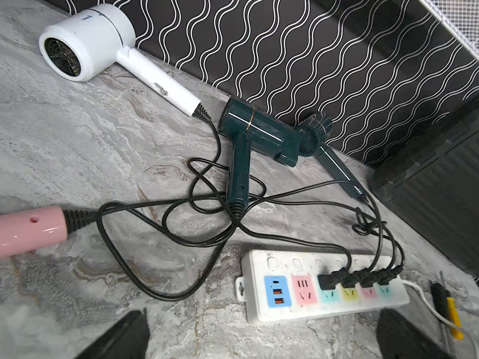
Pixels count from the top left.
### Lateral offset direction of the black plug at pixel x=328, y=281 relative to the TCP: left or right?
The black plug at pixel x=328, y=281? right.

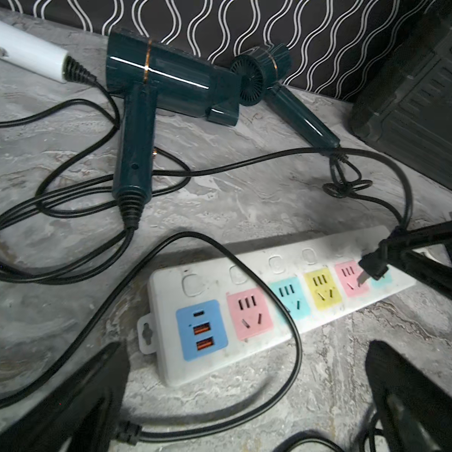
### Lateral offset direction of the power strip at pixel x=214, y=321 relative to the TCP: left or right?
The power strip at pixel x=214, y=321? left.

